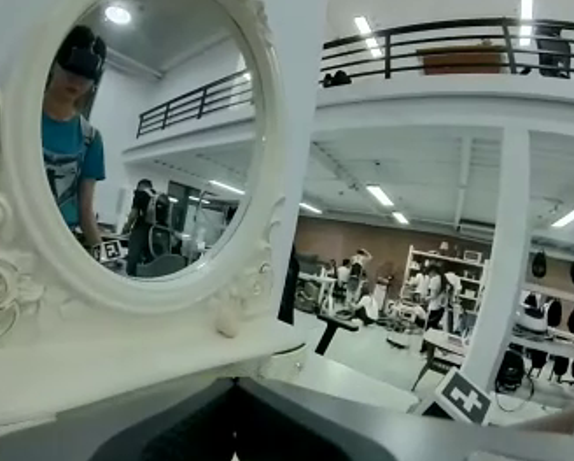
farther item, point column 352, row 312 vs point column 438, row 335	Point column 352, row 312.
farther item, point column 42, row 51 vs point column 349, row 63	Point column 349, row 63.
farther item, point column 422, row 144 vs point column 62, row 269	Point column 422, row 144.
estimated 3D distance, point column 62, row 269 to point column 42, row 51	0.29 m.
camera range to point column 305, row 85	0.76 m.
point column 438, row 335 → point column 352, row 312 length	2.38 m.
